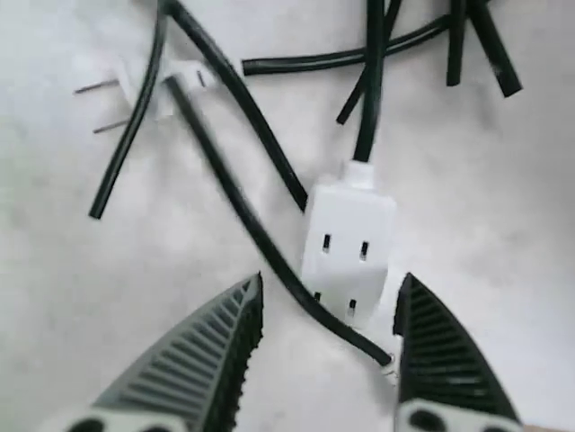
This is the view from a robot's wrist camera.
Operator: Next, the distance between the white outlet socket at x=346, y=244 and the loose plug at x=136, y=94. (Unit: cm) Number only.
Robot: 8.1
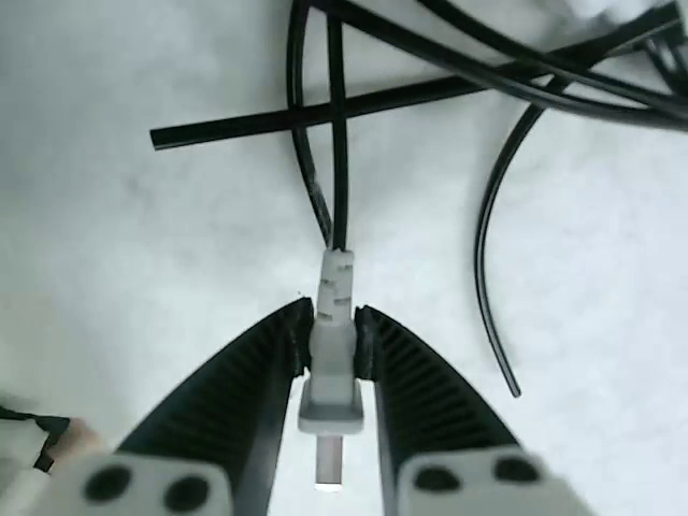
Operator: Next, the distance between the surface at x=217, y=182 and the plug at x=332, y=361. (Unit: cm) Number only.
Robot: 6.3
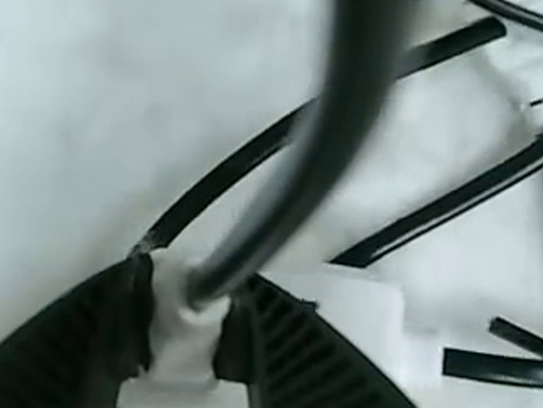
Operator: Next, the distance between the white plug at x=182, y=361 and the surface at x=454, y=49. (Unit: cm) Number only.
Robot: 8.6
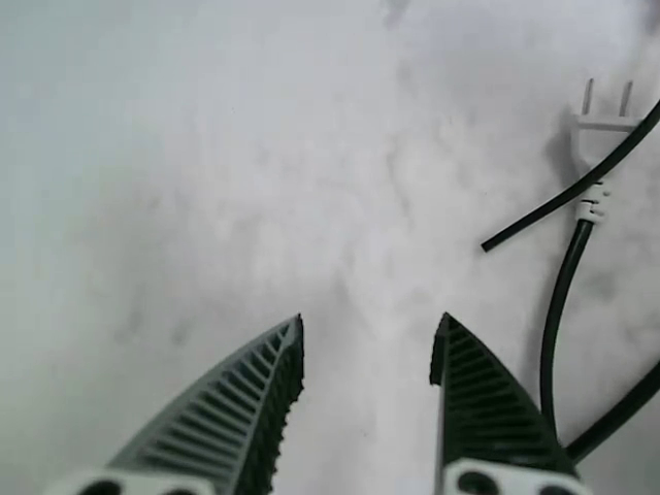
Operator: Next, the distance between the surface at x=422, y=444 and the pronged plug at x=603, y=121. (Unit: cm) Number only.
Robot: 12.0
